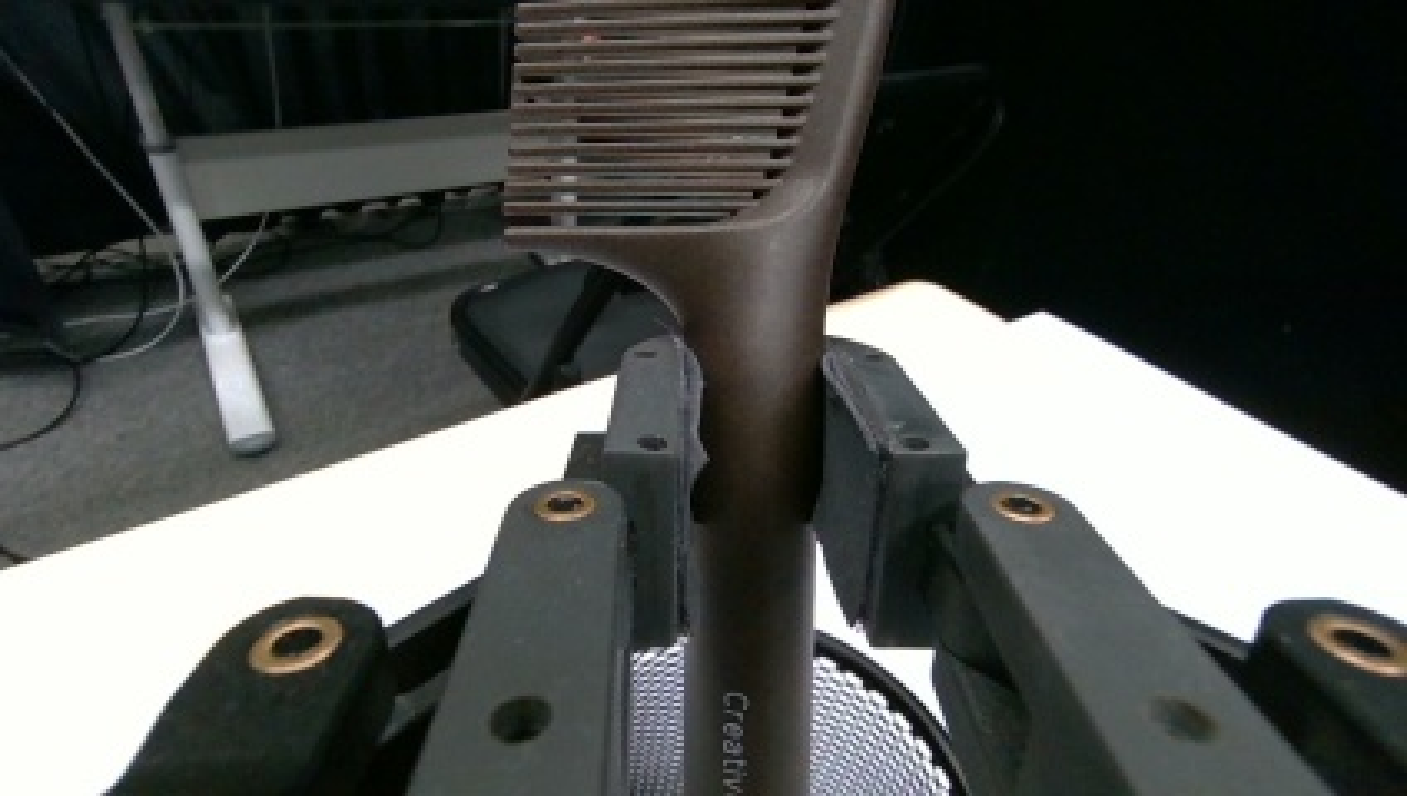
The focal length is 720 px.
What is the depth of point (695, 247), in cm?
9.2
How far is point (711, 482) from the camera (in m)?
0.098
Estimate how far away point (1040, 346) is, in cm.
45.7
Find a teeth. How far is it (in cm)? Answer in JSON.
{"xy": [662, 84], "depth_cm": 9.2}
